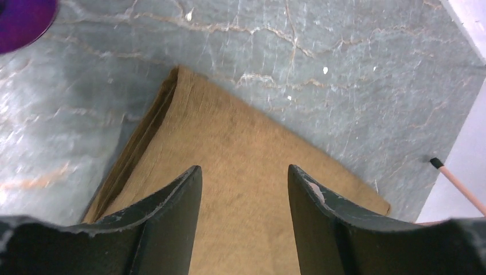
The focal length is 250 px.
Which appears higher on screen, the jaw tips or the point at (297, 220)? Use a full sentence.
The jaw tips are higher in the image.

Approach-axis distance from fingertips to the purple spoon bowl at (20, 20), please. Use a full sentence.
Along the gripper's pointing direction, the purple spoon bowl at (20, 20) lies ahead of the fingertips by 1.4 inches.

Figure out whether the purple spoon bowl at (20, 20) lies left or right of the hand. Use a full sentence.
From the hand's current position, the purple spoon bowl at (20, 20) is to the left.

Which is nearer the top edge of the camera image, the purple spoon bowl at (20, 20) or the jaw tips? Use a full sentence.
The purple spoon bowl at (20, 20) is closer to the top edge than the jaw tips.

